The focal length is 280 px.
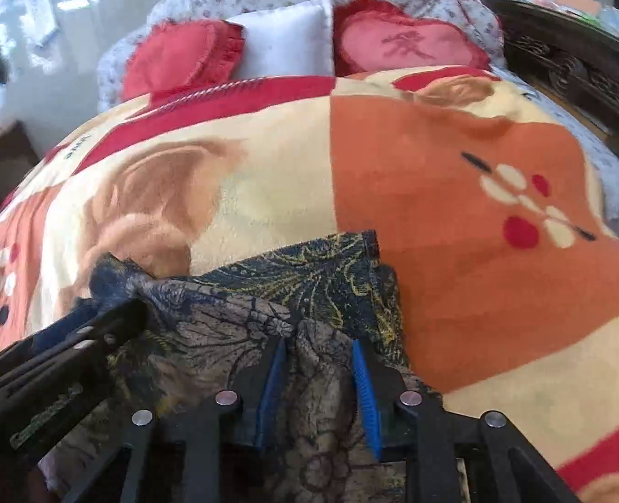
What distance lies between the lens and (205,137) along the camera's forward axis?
0.199 meters

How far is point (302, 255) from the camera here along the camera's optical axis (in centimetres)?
14.3

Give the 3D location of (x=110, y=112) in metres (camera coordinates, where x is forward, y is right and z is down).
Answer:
(0.385, -0.372, -0.266)

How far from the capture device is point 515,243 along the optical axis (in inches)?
5.99

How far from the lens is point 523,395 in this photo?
0.115 meters

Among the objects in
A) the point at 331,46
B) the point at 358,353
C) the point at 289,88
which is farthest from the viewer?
the point at 331,46

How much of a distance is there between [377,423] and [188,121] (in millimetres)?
299

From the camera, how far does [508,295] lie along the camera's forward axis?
143mm

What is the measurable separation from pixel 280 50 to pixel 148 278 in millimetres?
640

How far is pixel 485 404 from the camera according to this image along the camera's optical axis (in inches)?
4.59

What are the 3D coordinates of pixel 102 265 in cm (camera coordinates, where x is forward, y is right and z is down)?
(14.6, -13.3, 0.6)

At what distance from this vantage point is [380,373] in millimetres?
88

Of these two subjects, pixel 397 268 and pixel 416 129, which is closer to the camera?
pixel 397 268

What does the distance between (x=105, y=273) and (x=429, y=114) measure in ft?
0.930

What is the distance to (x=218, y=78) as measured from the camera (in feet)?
1.668

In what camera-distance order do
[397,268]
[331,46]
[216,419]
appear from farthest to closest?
[331,46]
[397,268]
[216,419]

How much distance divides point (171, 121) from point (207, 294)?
242 mm

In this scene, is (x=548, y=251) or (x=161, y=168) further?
(x=161, y=168)

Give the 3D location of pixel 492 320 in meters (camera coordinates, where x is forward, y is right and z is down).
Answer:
(0.139, 0.108, 0.039)

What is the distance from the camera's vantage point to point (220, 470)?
4.7 cm

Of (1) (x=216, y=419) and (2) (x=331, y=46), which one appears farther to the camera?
(2) (x=331, y=46)

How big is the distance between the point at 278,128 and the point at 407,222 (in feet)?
0.383

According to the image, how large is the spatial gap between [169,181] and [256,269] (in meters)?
0.102
